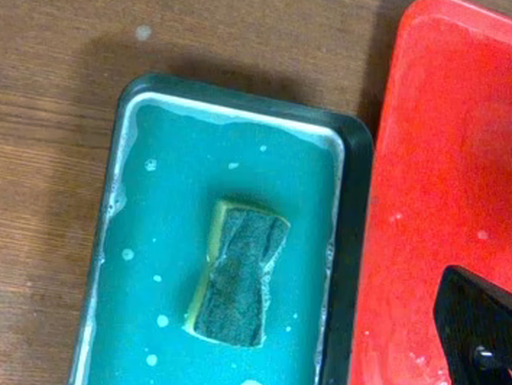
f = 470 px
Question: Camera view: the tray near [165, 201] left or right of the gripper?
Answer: left

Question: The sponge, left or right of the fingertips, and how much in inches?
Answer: right: 0.9 inches

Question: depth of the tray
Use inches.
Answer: 13.3 inches

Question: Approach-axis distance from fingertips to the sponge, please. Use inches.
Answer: 7.1 inches

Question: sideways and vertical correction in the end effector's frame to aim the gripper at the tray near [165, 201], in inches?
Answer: left: 1.2 inches, then down: 4.8 inches

